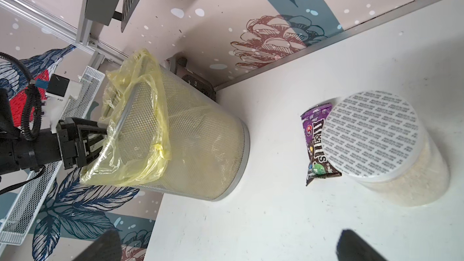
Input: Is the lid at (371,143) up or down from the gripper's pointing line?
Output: down
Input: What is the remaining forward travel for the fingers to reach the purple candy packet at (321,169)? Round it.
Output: 0.21 m
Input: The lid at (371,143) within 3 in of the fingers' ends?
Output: nope
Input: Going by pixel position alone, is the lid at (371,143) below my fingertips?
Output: nope
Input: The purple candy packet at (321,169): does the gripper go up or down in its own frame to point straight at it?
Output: down
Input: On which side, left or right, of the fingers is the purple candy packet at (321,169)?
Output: right
